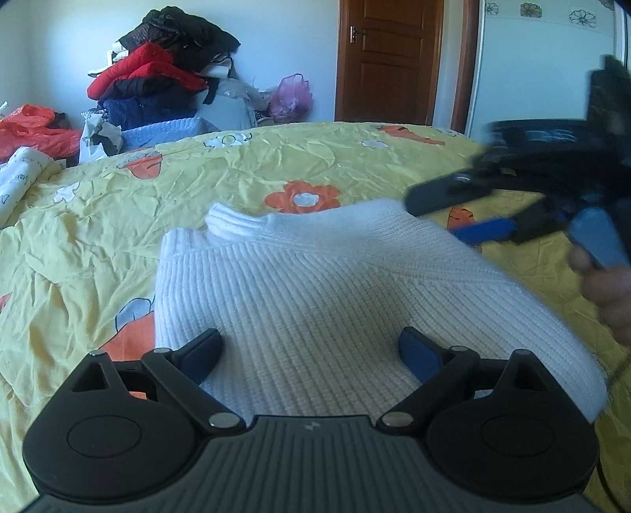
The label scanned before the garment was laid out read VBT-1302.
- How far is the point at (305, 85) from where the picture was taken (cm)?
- Roughly 173.2 cm
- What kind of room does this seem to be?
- A bedroom
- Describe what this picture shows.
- A white ribbed knit garment lies on a yellow flowered bedspread in front of a dark gripper, with a hand holding a black and blue device at the right and a pile of clothes and a brown door behind.
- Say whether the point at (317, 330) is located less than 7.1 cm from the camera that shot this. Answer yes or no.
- No
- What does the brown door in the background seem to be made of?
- Wood
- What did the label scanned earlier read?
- The label scanned earlier read VBT-1302.
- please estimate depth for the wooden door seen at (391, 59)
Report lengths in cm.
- Roughly 186.3 cm
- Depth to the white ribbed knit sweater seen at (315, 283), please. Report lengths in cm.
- Roughly 17.0 cm
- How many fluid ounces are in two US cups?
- Two US cups hold 16 US fluid ounces.
